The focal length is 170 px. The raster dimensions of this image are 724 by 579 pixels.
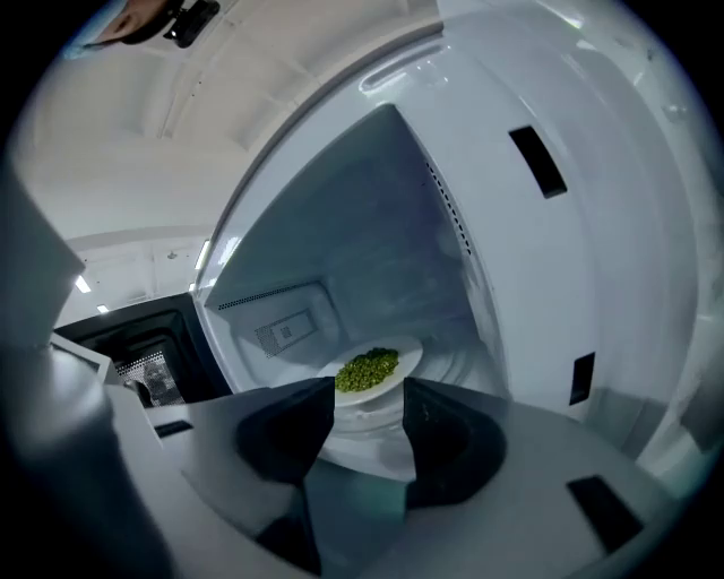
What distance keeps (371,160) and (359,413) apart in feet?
0.640

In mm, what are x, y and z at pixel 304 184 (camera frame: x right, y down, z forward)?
(-30, -54, 75)

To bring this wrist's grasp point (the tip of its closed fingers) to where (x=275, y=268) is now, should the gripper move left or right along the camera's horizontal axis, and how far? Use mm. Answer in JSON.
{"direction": "left", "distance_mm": 100}

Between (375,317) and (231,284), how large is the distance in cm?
28.7

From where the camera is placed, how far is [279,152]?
6.8 cm

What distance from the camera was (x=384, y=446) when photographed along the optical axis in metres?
0.103

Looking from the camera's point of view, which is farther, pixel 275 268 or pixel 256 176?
pixel 275 268

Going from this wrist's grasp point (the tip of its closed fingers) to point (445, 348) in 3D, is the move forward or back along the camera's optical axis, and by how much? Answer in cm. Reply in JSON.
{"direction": "forward", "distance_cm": 8.5}

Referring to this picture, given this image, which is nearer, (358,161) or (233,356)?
(358,161)

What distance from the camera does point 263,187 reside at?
0.078m

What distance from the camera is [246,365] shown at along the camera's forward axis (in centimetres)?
20.8

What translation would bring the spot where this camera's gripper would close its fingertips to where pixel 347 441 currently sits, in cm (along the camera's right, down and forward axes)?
(-0.7, 7.6, 1.2)

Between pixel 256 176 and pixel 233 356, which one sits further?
pixel 233 356

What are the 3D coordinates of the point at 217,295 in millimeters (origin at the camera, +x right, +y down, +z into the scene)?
(-179, 4, 171)

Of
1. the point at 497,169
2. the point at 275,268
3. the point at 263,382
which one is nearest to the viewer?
the point at 497,169

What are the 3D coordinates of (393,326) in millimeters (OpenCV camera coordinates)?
(64, 74, 366)

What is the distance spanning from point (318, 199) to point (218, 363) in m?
0.246

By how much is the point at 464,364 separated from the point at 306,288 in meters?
0.319

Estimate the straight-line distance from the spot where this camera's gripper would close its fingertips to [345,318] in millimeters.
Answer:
306

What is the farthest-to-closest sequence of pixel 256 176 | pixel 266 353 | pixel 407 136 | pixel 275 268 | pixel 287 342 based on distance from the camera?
1. pixel 287 342
2. pixel 266 353
3. pixel 275 268
4. pixel 256 176
5. pixel 407 136

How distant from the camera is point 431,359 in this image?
18.5cm

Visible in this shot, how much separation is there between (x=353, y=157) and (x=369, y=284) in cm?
30.5

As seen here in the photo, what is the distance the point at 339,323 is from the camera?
406 millimetres

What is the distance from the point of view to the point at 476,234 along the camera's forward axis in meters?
0.045

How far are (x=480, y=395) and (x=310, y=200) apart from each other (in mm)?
133

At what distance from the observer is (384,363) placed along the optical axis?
202mm

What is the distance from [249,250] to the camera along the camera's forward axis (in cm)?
11.5
